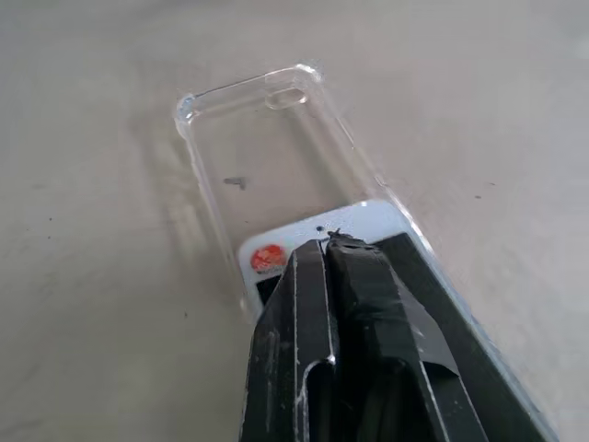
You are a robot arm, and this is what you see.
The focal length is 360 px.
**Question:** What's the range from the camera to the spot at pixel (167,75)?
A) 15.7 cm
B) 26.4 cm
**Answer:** A

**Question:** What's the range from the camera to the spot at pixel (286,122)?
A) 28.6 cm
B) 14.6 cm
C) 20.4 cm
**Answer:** B

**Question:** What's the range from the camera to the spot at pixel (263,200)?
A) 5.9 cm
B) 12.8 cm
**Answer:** B

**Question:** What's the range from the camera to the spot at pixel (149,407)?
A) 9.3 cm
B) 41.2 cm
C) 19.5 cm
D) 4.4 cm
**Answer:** A

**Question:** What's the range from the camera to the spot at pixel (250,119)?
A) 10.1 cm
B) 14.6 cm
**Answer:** B

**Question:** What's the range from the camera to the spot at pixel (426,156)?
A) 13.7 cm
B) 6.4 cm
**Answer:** A

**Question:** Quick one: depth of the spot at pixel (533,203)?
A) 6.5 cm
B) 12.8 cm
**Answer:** B

